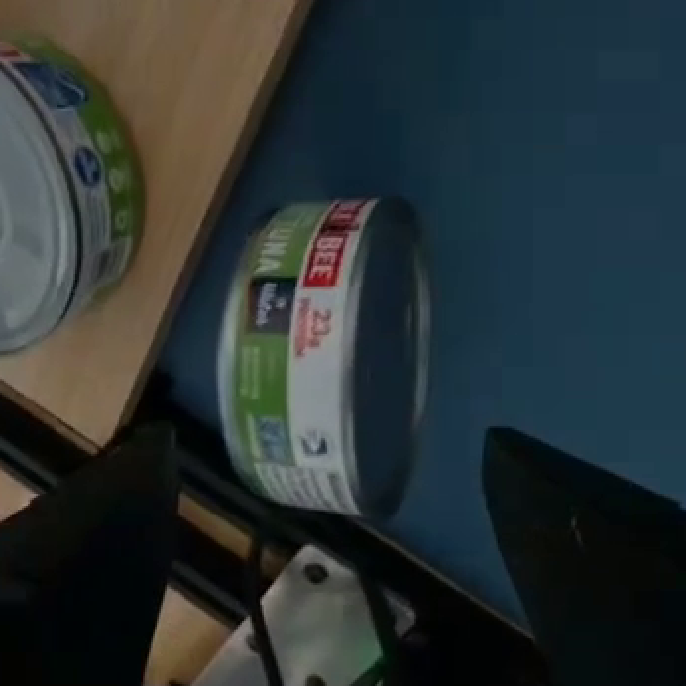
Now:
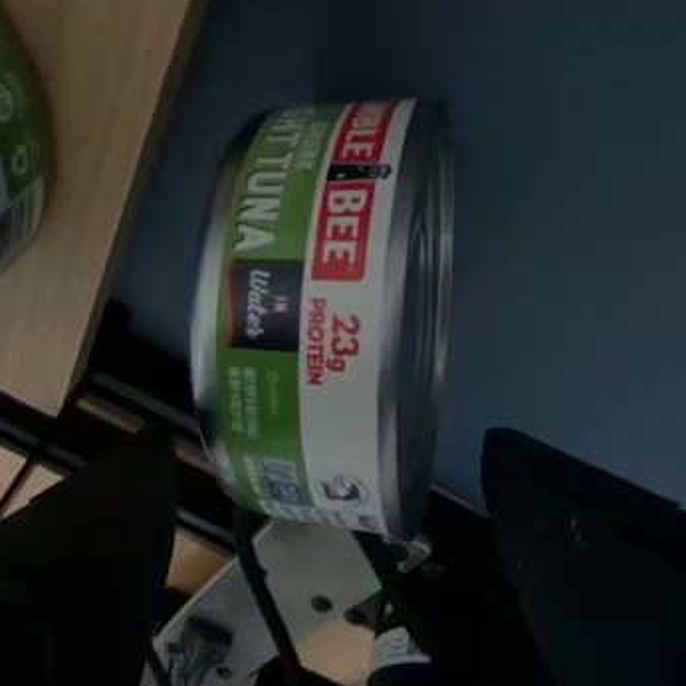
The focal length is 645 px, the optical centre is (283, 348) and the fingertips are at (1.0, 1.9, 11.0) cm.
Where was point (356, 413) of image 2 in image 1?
[325, 377]
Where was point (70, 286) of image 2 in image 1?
[135, 328]
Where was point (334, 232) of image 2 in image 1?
[319, 260]
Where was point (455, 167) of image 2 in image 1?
[426, 265]
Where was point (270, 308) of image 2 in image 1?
[273, 305]
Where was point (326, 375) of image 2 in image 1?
[306, 350]
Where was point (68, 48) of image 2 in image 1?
[162, 160]
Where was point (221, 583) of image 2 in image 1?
[221, 663]
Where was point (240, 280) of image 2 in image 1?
[256, 290]
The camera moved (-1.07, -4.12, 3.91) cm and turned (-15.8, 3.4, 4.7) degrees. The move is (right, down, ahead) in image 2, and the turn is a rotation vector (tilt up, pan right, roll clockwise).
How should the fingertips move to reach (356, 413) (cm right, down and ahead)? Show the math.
Match in image 1: (325, 377)
Lens distortion: small
With the camera's turn undone = (325, 377) rotated by (15.8, -3.4, -4.7) degrees = (282, 195)
Disparity in y = 195 - 413 = -218 px
Pixels from centre = 195 - 348 = -153 px
Depth = (focal length * move down - pixels from centre * move ahead) / disparity = (645 * (-4.12) - (-153) * 3.91) / (-218) = (-2657.4 - (-598.23)) / (-218) = -2059.17 / (-218) = 9.4 cm
Right of the camera = (x - centre x) * depth / focal length = (356 - 283) * 9.4 / 645 = 1.1 cm
Down from the camera = (y - centre y) * depth / focal length = (413 - 348) * 9.4 / 645 = 0.9 cm
Offset = (right, down, depth) - fingertips = (1.1, 0.9, 9.4) - (1.0, 1.9, 11.0) = (0.1, -1.0, -1.6) cm
Between the fingers? maybe
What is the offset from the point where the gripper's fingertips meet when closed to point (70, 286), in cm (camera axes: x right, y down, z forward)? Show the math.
Match in image 1: (135, 328)
Lens distortion: small
With the camera's turn undone = (135, 328) rotated by (15.8, -3.4, -4.7) degrees = (77, 157)
Disparity in y = 157 - 286 = -129 px
Pixels from centre = 157 - 348 = -191 px
Depth = (focal length * move down - pixels from centre * move ahead) / disparity = (645 * (-4.12) - (-191) * 3.91) / (-129) = (-2657.4 - (-746.81)) / (-129) = -1910.59 / (-129) = 14.8 cm
Right of the camera = (x - centre x) * depth / focal length = (70 - 283) * 14.8 / 645 = -4.9 cm
Down from the camera = (y - centre y) * depth / focal length = (286 - 348) * 14.8 / 645 = -1.4 cm
Offset = (right, down, depth) - fingertips = (-4.9, -1.4, 14.8) - (1.0, 1.9, 11.0) = (-5.9, -3.3, 3.8) cm
Between the fingers? no
